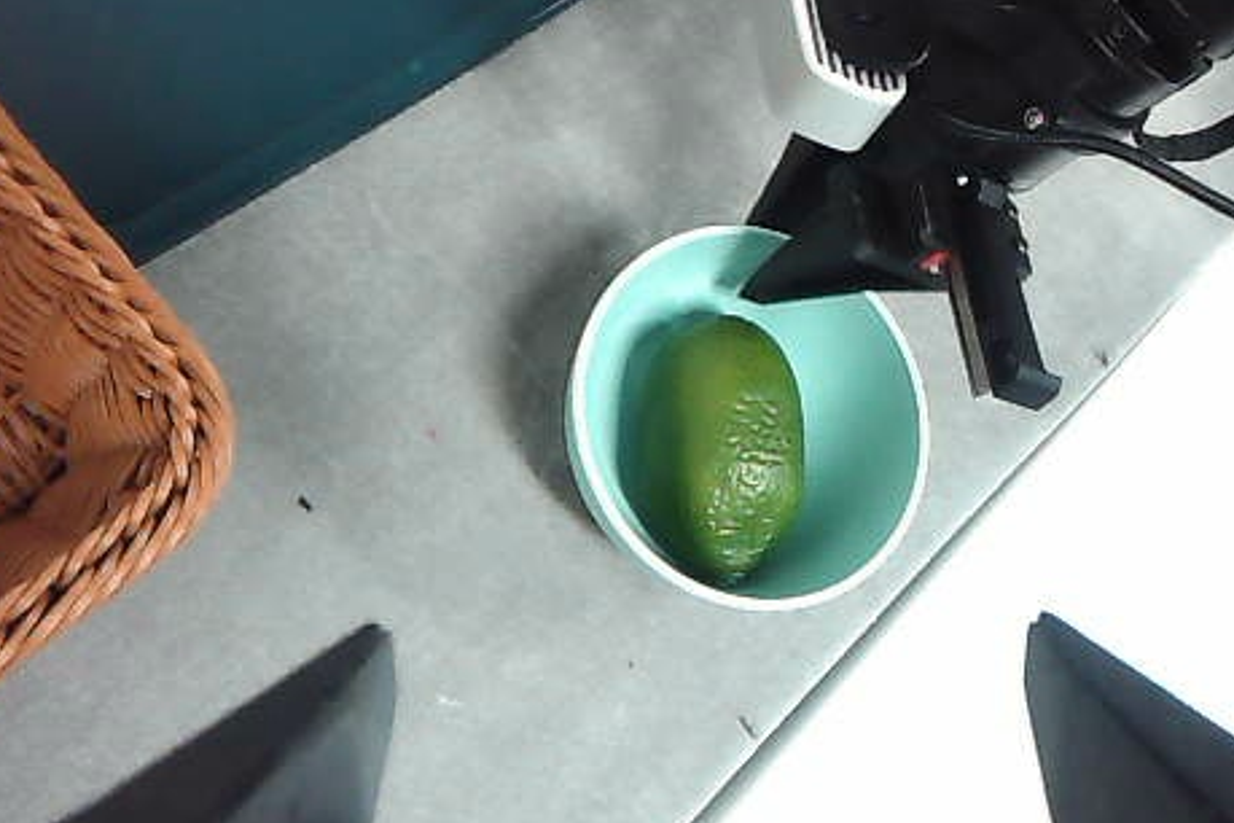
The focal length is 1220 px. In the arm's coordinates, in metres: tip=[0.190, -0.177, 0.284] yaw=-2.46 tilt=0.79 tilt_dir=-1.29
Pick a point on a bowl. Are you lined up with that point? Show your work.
Bowl: pixel (864, 399)
Spot straight below the gripper: (388, 757)
Gap right in the image: about 0.142 m
Gap up in the image: about 0.114 m
Image right, in the arm's axes = (cos(yaw), sin(yaw)) = (cos(-2.46), sin(-2.46)) = (-0.777, -0.630)
Image up, in the arm's axes = (-sin(yaw), cos(yaw)) = (0.630, -0.777)
Move = gap right * image right + gap up * image up = 0.142 * (-0.777, -0.630) + 0.114 * (0.630, -0.777) = (-0.039, -0.178) m
New position = tip + move = (0.190, -0.177) + (-0.039, -0.178) = (0.151, -0.355) m
Length of the move = sqrt((-0.039)^2 + (-0.178)^2) = 0.182 m
Lined up (within 0.02 m)? 0.182 >= 0.02, so no
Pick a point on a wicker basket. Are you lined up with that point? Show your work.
Wicker basket: pixel (33, 426)
Spot straight below the gripper: (388, 757)
Gap right in the image: about -0.104 m
Gap up in the image: about 0.084 m
Image right, in the arm's axes = (cos(yaw), sin(yaw)) = (cos(-2.46), sin(-2.46)) = (-0.777, -0.630)
Image up, in the arm's axes = (-sin(yaw), cos(yaw)) = (0.630, -0.777)
Move = gap right * image right + gap up * image up = -0.104 * (-0.777, -0.630) + 0.084 * (0.630, -0.777) = (0.134, 0.000) m
New position = tip + move = (0.190, -0.177) + (0.134, 0.000) = (0.324, -0.177) m
Length of the move = sqrt(0.134^2 + 0.000^2) = 0.134 m
Lined up (within 0.02 m)? 0.134 >= 0.02, so no
